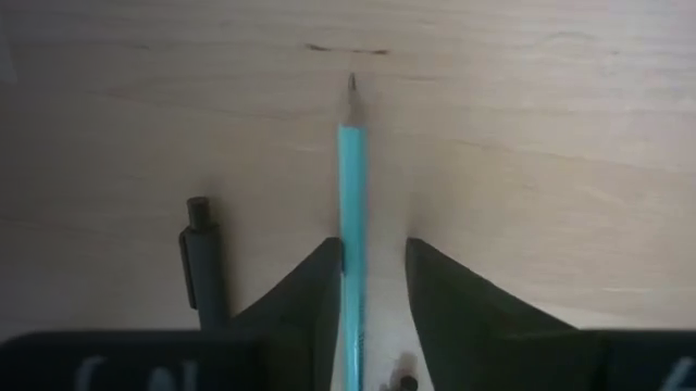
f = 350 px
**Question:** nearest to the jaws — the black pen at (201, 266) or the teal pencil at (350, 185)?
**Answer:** the teal pencil

